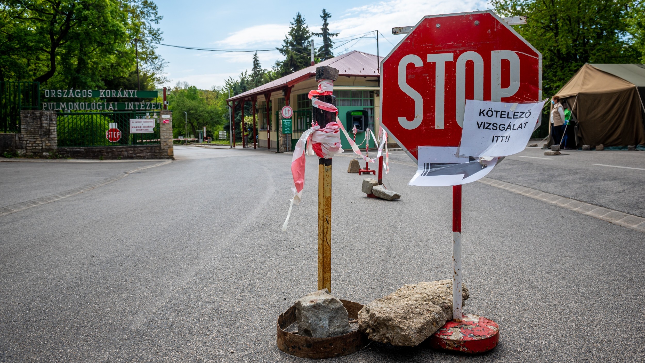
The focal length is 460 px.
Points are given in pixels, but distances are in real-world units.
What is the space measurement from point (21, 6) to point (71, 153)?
9.34 m

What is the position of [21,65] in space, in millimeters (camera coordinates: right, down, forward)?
(-15563, -5965, 23984)

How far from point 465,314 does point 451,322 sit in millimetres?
194

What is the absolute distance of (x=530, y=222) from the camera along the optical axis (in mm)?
6656

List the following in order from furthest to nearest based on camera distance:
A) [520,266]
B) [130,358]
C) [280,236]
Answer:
[280,236]
[520,266]
[130,358]

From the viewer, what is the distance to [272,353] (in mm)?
2875

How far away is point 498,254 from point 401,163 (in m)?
12.4

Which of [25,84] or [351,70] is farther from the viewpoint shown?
[351,70]

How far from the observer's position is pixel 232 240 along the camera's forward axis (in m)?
5.78

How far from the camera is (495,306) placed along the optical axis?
355 centimetres

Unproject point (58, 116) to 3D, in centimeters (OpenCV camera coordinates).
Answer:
(-1231, -301, 2164)

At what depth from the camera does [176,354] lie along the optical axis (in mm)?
2871

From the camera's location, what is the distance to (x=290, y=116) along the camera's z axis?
26.9 meters

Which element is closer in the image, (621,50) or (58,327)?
(58,327)

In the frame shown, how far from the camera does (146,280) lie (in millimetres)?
4332

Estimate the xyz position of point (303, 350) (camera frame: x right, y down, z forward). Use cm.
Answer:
(-11, 104, 285)

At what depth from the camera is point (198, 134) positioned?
7188 cm

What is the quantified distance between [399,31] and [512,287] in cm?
240

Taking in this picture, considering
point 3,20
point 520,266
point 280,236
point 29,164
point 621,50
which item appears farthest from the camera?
point 621,50

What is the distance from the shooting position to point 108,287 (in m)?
4.16

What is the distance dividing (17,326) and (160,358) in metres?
1.30

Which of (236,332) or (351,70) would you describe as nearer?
(236,332)

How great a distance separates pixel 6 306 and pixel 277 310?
2.20m
